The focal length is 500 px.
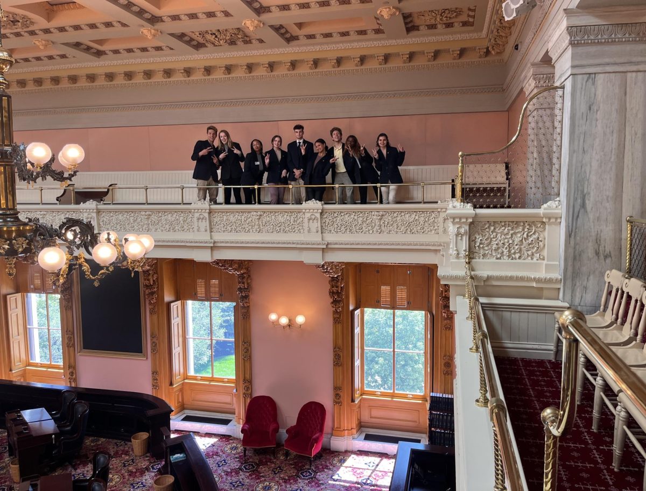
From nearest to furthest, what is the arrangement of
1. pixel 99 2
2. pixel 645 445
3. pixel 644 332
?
1. pixel 645 445
2. pixel 644 332
3. pixel 99 2

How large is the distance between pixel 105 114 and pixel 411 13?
8.10 metres

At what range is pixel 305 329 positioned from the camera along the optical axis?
11.3 metres

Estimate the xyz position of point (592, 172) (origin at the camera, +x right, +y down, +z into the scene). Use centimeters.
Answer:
(299, -80, 549)

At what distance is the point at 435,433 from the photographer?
8.80 meters

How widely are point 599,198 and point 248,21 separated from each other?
268 inches

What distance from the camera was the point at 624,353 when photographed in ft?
12.1

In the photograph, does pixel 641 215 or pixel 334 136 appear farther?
pixel 334 136

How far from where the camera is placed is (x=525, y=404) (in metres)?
3.90

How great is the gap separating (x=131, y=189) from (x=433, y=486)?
32.0 ft

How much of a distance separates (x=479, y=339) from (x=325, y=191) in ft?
25.4

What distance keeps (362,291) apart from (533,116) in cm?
531

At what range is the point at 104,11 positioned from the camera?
28.5 ft

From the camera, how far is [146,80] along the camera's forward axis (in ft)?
39.5

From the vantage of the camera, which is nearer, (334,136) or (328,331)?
(334,136)

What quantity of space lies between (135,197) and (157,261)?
6.58 feet

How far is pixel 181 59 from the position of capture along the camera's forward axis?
37.3 ft

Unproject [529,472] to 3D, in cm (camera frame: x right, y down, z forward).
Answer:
(120, 132, 288)

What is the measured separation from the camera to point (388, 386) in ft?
37.2

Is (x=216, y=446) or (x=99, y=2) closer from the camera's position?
(x=99, y=2)

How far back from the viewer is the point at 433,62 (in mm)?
10406

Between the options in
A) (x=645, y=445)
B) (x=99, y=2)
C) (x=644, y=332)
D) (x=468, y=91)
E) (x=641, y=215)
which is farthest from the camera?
(x=468, y=91)

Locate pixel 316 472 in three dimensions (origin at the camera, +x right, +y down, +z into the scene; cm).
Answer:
(-12, 457, 996)
